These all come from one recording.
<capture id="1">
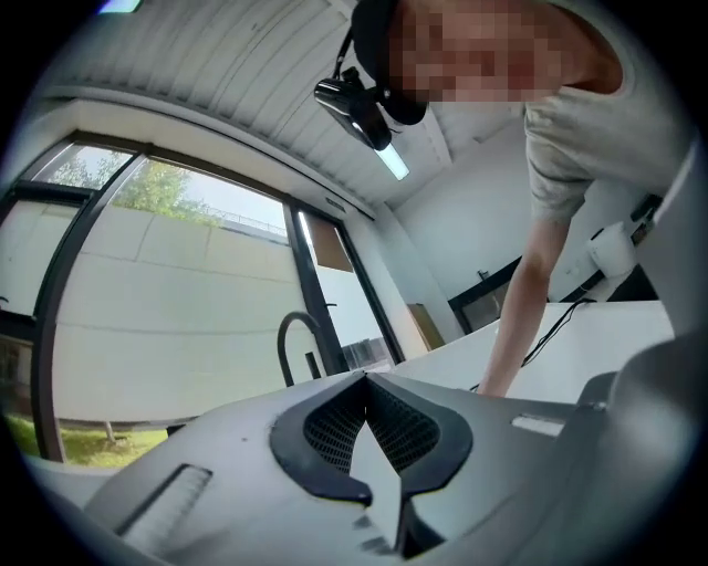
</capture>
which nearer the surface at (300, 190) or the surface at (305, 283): the surface at (305, 283)
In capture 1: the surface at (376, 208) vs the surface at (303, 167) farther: the surface at (376, 208)
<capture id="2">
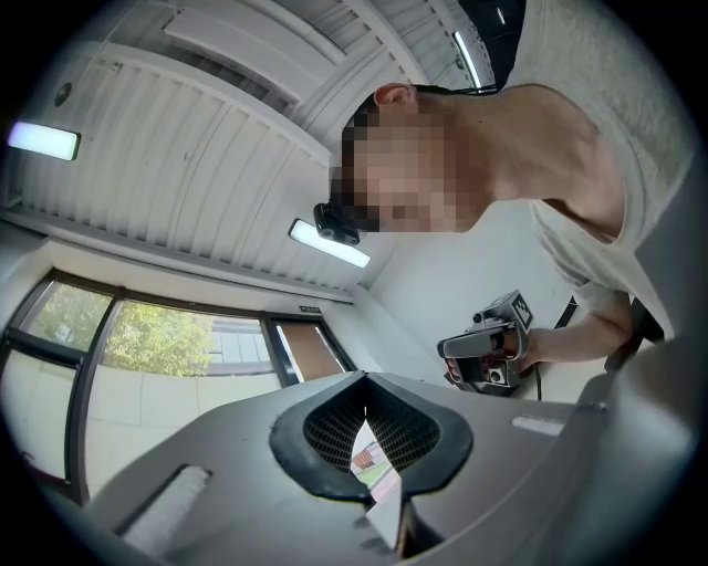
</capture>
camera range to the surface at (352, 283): 3.1 metres
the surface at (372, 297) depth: 2.7 metres
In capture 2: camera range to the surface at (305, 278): 2.5 metres
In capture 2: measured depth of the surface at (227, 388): 1.0 metres
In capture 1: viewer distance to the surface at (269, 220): 1.5 metres
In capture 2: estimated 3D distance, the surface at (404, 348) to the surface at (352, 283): 1.5 metres
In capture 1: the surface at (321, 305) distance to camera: 1.3 metres
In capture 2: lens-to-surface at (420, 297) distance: 2.3 metres
